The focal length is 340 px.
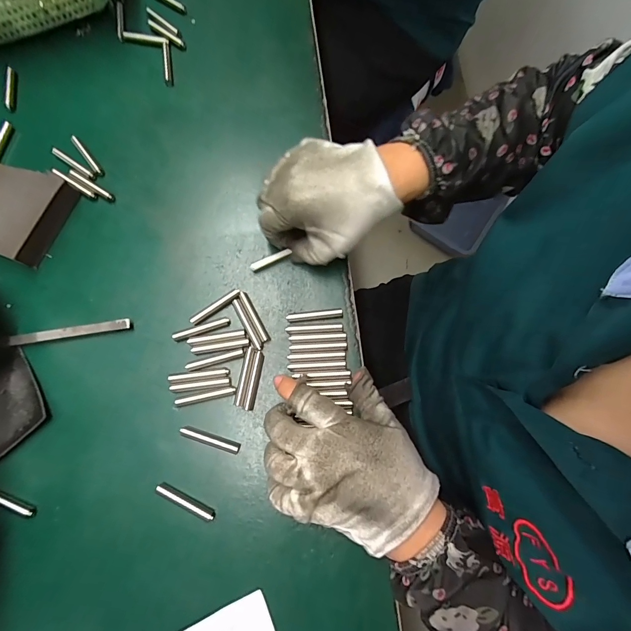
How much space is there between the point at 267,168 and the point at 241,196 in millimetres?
39

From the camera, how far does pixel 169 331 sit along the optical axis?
0.292 meters

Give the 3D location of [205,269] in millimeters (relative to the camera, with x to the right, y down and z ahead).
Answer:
(-99, -42, 308)

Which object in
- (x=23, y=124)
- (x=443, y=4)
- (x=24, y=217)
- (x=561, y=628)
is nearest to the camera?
(x=561, y=628)

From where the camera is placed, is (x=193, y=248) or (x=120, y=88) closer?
(x=193, y=248)

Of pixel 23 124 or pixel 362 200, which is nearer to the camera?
pixel 362 200

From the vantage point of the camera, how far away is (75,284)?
304 mm

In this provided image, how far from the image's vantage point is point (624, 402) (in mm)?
165

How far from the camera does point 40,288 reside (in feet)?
1.002

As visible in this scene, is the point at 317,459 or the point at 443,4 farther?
the point at 443,4

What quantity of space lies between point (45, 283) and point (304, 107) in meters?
0.300

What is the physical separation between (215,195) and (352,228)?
14.8 centimetres

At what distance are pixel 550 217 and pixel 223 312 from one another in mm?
248

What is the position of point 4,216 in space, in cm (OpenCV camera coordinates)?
(-26.6, -8.5, 29.3)

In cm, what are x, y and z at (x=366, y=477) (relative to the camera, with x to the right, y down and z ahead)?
(3.4, 10.9, 22.9)

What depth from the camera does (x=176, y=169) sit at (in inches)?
13.01

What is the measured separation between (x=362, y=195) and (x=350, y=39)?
0.428 metres

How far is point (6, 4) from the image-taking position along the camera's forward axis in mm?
326

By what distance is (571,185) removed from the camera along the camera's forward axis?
206 millimetres

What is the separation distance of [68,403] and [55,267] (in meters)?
0.124

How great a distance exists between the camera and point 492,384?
224mm

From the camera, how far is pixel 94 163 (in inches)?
12.78

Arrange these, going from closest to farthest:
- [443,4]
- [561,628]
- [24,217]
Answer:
[561,628], [24,217], [443,4]
